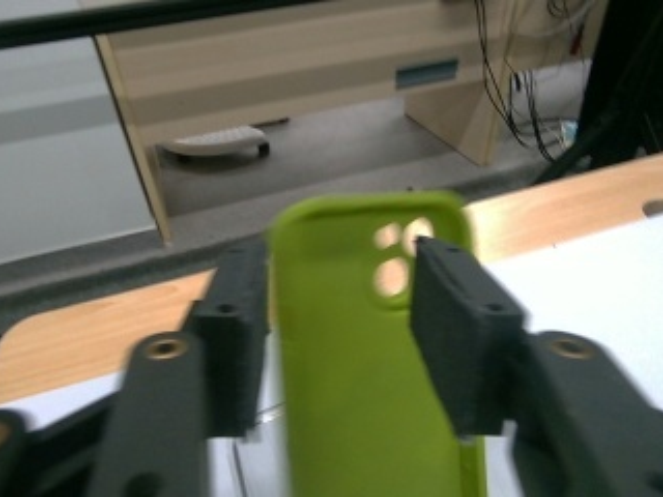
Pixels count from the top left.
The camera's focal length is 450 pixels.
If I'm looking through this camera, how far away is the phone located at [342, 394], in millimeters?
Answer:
Close to 156 mm.
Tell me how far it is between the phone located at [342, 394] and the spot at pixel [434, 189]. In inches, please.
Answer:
Around 59.5 in.
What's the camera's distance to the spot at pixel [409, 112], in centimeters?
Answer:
Its depth is about 205.6 cm.
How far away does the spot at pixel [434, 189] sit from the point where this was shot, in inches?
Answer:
Close to 63.1 in.
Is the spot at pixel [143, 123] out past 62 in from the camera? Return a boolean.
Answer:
false
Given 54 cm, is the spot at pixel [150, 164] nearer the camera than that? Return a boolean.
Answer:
false
